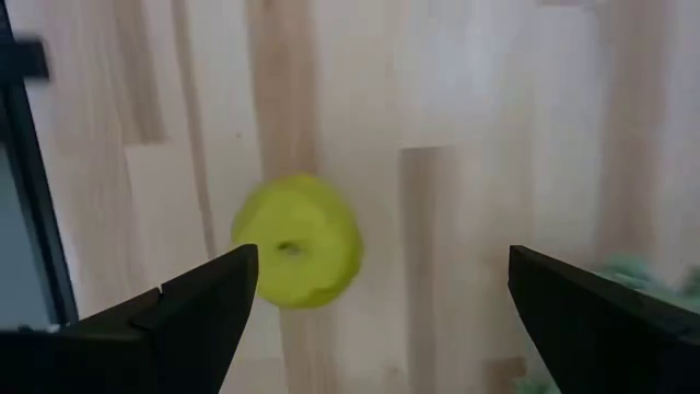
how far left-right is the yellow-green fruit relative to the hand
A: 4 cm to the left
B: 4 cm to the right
A: 4 cm to the left
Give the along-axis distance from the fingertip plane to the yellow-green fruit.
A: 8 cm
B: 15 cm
A: 8 cm
